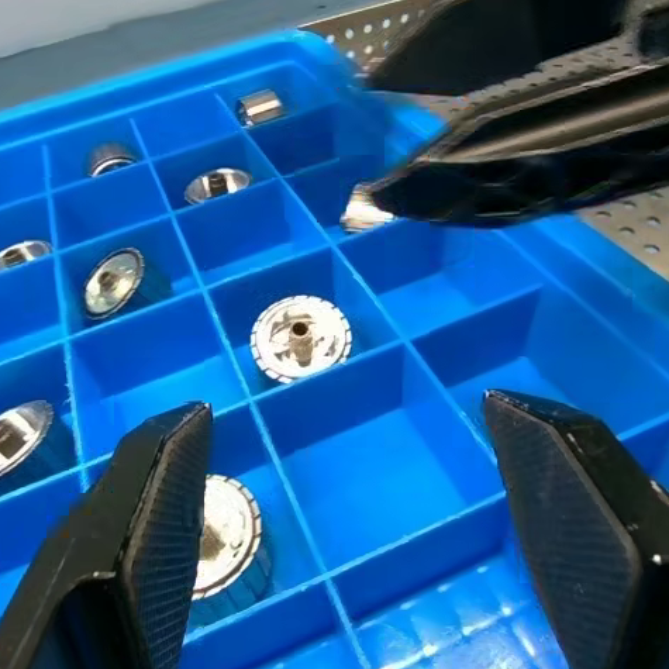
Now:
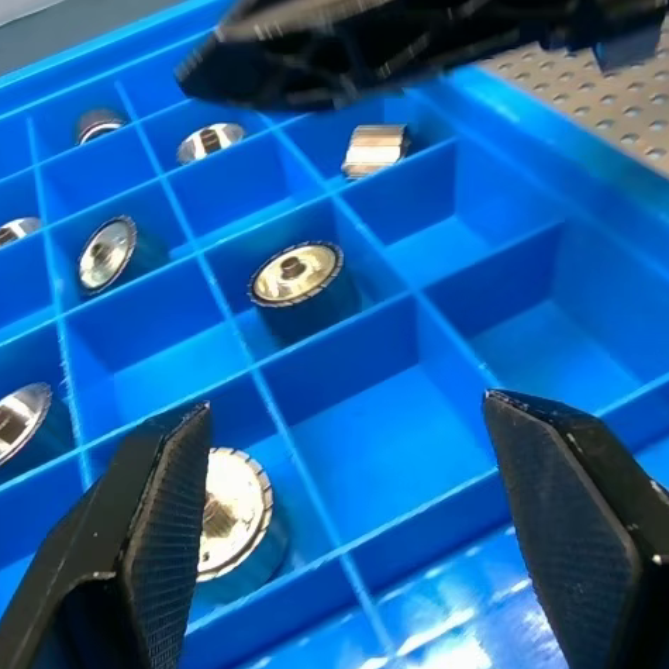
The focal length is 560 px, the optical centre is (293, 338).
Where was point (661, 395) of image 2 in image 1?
hidden
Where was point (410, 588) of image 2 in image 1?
[386, 618]
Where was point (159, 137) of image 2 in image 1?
[169, 176]
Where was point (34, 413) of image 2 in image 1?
[35, 429]
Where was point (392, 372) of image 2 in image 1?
[377, 414]
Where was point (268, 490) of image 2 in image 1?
[257, 518]
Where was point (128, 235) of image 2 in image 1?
[136, 267]
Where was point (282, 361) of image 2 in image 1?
[278, 396]
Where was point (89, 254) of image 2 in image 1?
[96, 281]
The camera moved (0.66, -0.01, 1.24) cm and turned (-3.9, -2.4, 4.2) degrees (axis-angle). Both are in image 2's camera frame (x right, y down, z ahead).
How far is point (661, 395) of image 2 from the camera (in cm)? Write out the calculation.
In image 1: hidden, so can't triangulate
Depth by eye ≈ 12.8 cm
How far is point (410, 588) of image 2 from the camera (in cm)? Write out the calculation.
In image 1: (386, 618)
Lens distortion: small
With the camera's turn undone = (386, 618) rotated by (3.9, 2.4, -4.2) degrees = (426, 566)
Shift in y = 566 − 588 = -22 px
Pixels from centre = 566 − 338 = 228 px
Depth = (focal length × move down − pixels from centre × move ahead) / shift = (560 × (-0.01) − 228 × 1.24) / (-22) = (-5.6 − 282.72) / (-22) = -288.32 / (-22) = 13.1 cm
